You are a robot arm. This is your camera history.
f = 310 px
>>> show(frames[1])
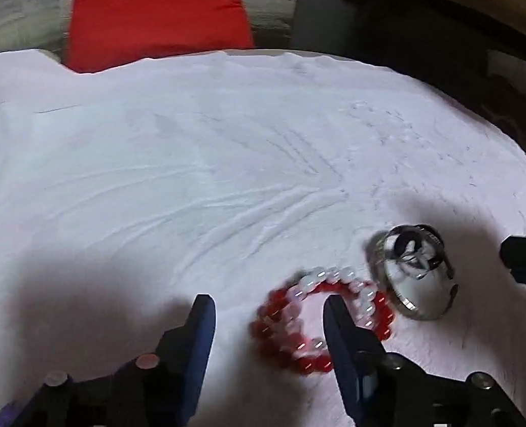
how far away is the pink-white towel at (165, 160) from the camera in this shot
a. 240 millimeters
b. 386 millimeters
a. 240 millimeters

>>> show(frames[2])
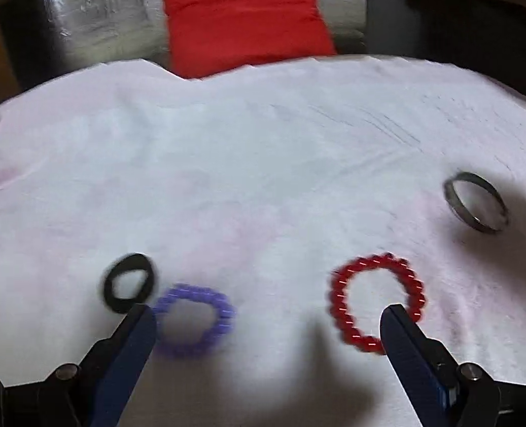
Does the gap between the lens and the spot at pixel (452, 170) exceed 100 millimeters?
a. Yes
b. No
a. Yes

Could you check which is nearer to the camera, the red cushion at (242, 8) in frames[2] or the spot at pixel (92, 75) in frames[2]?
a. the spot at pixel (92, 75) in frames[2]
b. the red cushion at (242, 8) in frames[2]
a. the spot at pixel (92, 75) in frames[2]

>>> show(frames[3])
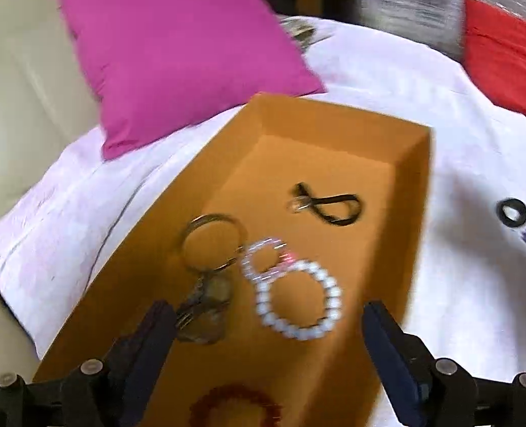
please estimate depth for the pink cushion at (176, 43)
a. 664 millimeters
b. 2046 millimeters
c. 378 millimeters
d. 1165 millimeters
c. 378 millimeters

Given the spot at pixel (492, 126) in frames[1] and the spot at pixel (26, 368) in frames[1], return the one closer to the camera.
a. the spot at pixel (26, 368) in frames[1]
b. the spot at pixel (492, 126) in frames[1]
a. the spot at pixel (26, 368) in frames[1]

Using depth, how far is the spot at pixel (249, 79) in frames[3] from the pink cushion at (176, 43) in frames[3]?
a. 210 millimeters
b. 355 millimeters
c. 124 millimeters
c. 124 millimeters

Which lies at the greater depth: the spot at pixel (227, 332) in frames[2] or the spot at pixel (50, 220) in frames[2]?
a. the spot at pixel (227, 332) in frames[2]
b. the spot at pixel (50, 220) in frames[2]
b. the spot at pixel (50, 220) in frames[2]

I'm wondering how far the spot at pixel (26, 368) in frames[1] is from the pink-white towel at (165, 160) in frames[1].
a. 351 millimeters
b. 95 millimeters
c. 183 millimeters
c. 183 millimeters

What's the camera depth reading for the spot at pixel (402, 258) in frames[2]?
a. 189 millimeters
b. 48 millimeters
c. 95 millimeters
a. 189 millimeters

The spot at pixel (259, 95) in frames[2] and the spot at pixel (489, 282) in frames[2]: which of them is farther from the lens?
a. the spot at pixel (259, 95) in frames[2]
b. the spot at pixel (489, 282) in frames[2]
a. the spot at pixel (259, 95) in frames[2]

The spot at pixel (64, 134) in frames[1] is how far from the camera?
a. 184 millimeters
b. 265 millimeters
b. 265 millimeters

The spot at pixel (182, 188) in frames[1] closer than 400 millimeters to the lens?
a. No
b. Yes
b. Yes

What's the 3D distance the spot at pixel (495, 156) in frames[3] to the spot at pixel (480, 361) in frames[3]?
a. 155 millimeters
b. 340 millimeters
b. 340 millimeters

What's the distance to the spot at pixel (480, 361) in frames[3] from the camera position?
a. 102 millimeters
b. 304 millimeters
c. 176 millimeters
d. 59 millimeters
c. 176 millimeters

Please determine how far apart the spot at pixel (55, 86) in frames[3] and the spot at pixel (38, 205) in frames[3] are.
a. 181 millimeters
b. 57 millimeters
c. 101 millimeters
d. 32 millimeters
a. 181 millimeters

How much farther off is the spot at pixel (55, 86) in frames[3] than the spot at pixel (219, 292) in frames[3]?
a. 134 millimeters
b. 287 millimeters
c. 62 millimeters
a. 134 millimeters

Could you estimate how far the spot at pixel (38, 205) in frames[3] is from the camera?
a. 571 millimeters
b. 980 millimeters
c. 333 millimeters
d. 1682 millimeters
c. 333 millimeters

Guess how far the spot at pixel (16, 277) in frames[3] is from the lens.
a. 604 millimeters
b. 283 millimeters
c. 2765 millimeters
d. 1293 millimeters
b. 283 millimeters

